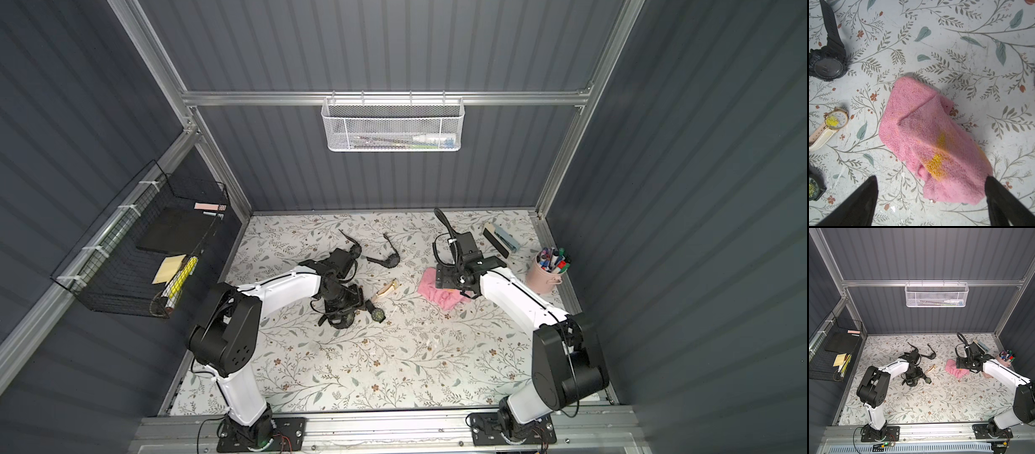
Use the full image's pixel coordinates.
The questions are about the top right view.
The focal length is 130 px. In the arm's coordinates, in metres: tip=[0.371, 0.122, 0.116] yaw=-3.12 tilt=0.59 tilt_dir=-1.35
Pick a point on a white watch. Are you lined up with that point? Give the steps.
White watch: pixel (836, 119)
Spot straight below the gripper: (939, 165)
Offset right in the picture: about -0.177 m
Offset up in the picture: about 0.049 m
Picture right, in the arm's axes = (cos(yaw), sin(yaw)) = (cos(-3.12), sin(-3.12)) = (-1.000, -0.022)
Picture up, in the arm's axes = (-sin(yaw), cos(yaw)) = (0.022, -1.000)
Move = offset right * picture right + offset up * picture up = -0.177 * (-1.000, -0.022) + 0.049 * (0.022, -1.000) = (0.178, -0.045) m
Target = tip + move = (0.371, 0.122) + (0.178, -0.045) = (0.549, 0.077) m
Length of the move = sqrt(0.178^2 + (-0.045)^2) = 0.184 m
Lined up (within 0.02 m)? 0.184 >= 0.02, so no
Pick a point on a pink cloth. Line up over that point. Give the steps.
Pink cloth: pixel (930, 140)
Spot straight below the gripper: (939, 165)
Offset right in the picture: about -0.011 m
Offset up in the picture: about 0.024 m
Picture right, in the arm's axes = (cos(yaw), sin(yaw)) = (cos(-3.12), sin(-3.12)) = (-1.000, -0.022)
Picture up, in the arm's axes = (-sin(yaw), cos(yaw)) = (0.022, -1.000)
Move = offset right * picture right + offset up * picture up = -0.011 * (-1.000, -0.022) + 0.024 * (0.022, -1.000) = (0.012, -0.024) m
Target = tip + move = (0.371, 0.122) + (0.012, -0.024) = (0.383, 0.098) m
Length of the move = sqrt(0.012^2 + (-0.024)^2) = 0.027 m
Lined up before moving (within 0.02 m)? 0.027 >= 0.02, so no
